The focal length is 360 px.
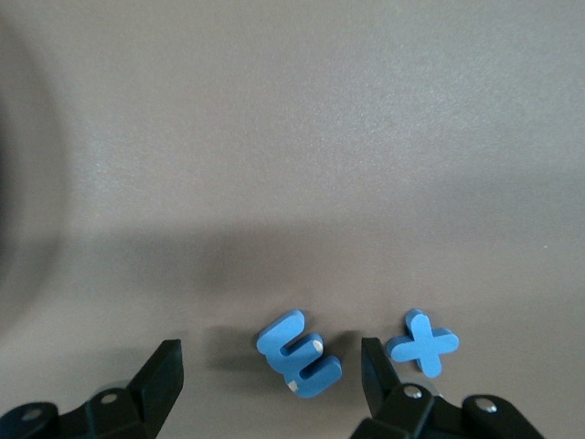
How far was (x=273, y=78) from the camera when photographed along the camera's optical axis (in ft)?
0.501

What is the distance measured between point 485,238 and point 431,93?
0.222 ft

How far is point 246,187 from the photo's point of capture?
157mm

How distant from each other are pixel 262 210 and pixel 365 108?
0.063 metres

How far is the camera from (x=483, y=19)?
148 mm

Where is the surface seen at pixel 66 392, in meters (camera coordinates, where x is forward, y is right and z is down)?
(0.169, -0.110, 0.083)

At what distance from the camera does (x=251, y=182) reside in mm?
157

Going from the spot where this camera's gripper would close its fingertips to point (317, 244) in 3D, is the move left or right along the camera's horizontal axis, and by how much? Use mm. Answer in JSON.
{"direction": "right", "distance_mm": 21}

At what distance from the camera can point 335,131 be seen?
15.4 cm

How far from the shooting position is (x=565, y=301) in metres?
0.157

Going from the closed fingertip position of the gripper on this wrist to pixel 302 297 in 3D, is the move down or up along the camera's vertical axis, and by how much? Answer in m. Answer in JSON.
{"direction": "up", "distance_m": 0.025}

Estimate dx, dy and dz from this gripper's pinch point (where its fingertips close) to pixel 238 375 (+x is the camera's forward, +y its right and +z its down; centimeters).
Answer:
(0.2, -1.6, 1.3)

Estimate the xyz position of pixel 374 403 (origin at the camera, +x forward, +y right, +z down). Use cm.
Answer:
(12.7, 2.9, 6.6)

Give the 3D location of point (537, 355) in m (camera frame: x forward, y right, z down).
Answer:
(0.160, 0.111, 0.061)

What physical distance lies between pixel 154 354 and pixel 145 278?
0.128 ft

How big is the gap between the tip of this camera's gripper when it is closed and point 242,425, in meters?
0.041

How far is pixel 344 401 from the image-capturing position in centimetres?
16.5

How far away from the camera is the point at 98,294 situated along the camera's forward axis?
0.163m

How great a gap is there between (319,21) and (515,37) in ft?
0.273

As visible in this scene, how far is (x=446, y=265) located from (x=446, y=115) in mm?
66

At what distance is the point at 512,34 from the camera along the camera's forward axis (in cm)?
14.8

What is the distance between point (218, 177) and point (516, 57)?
0.453 feet
